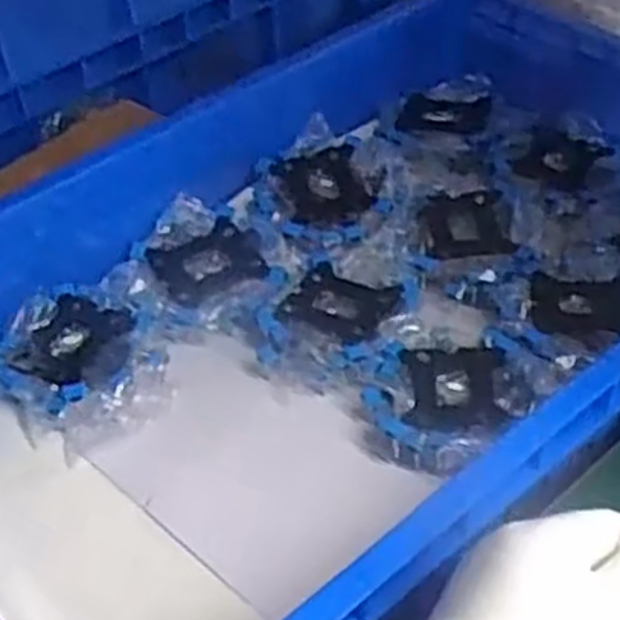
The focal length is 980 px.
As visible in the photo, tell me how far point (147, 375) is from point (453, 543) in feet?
0.89

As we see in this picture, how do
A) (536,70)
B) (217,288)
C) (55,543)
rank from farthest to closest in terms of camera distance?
(536,70), (217,288), (55,543)

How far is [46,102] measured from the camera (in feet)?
3.48

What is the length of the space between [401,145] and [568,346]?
0.27m

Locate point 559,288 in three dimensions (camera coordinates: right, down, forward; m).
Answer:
(0.180, -0.015, 0.703)

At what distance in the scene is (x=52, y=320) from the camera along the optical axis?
70.6cm

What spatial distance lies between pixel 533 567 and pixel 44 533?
0.33 m

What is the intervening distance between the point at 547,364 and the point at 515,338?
35 mm

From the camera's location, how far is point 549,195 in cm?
77.7

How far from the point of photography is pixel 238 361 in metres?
0.70

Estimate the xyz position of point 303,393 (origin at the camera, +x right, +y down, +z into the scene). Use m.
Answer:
(-0.004, 0.059, 0.684)

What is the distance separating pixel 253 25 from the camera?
120.6 centimetres

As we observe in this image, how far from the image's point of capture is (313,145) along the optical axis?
81.3 cm

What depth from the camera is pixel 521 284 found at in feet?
2.32

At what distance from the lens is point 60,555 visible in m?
0.59

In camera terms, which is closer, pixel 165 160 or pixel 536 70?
pixel 165 160

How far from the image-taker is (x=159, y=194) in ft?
2.61

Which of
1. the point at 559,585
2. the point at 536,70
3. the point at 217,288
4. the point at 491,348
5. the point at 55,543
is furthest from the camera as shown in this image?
the point at 536,70

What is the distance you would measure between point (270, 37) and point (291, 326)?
0.64m

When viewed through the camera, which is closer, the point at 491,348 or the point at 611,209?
the point at 491,348

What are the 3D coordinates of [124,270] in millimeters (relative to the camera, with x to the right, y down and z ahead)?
(-137, -28, 731)

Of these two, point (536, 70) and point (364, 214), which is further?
point (536, 70)

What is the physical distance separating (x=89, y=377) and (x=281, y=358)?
0.425ft
